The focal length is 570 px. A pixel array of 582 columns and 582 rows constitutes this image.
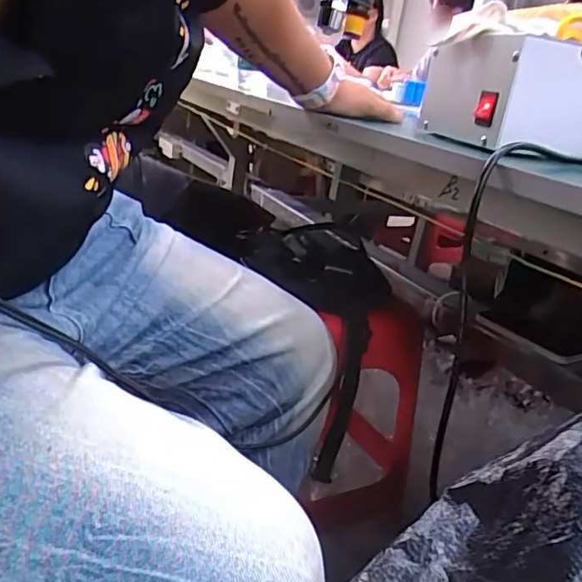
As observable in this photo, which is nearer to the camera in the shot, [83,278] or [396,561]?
[396,561]

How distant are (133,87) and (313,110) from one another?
45.4cm

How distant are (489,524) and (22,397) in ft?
0.805

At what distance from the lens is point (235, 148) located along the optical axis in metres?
1.572

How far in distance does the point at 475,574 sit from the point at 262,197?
1317 millimetres

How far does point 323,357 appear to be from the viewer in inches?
25.76

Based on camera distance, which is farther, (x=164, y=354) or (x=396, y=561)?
(x=164, y=354)

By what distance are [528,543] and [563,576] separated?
23 millimetres

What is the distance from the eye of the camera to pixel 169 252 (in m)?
0.585

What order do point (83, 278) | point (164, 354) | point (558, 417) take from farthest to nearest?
point (558, 417)
point (164, 354)
point (83, 278)

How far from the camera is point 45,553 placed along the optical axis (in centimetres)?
25.3

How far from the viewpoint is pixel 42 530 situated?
0.255 metres

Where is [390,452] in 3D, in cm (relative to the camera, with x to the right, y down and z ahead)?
(18.0, 29.3, 102.2)

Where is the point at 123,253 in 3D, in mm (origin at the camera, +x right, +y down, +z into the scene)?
(-154, -34, 533)

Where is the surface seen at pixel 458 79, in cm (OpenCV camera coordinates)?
(17.5, -22.1, 60.8)

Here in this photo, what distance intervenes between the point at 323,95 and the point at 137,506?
55.2 centimetres

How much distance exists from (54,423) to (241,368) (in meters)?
0.333

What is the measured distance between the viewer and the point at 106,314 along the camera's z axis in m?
0.491

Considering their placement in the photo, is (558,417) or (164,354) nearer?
(164,354)

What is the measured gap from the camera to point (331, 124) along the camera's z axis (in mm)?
710

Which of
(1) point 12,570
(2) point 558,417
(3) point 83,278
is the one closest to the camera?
(1) point 12,570

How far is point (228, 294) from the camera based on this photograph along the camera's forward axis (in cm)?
59.8

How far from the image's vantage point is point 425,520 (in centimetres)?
29.1
